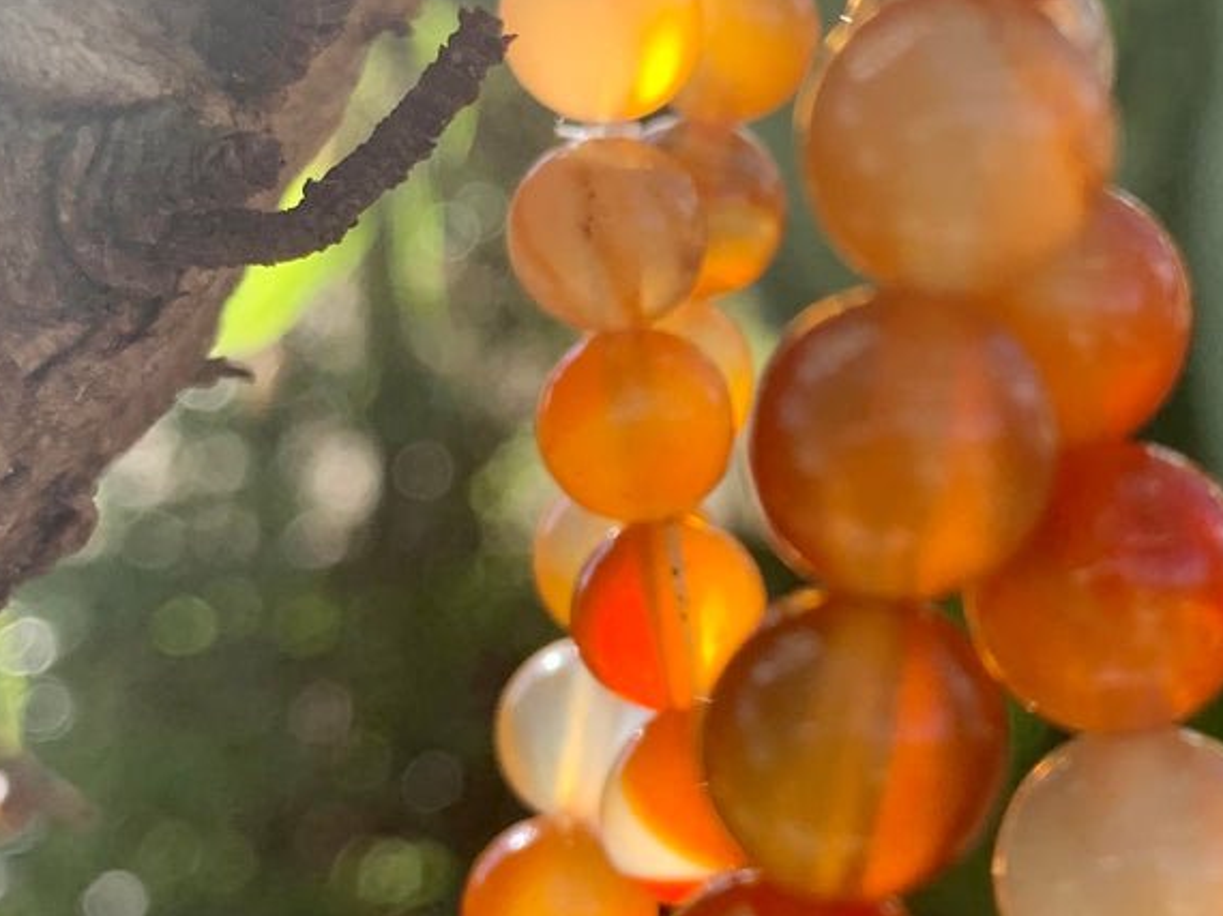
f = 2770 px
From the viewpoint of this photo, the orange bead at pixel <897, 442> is 9 centimetres away.
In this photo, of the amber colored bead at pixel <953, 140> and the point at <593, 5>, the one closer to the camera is the amber colored bead at pixel <953, 140>.
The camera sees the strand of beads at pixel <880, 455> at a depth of 9 centimetres.
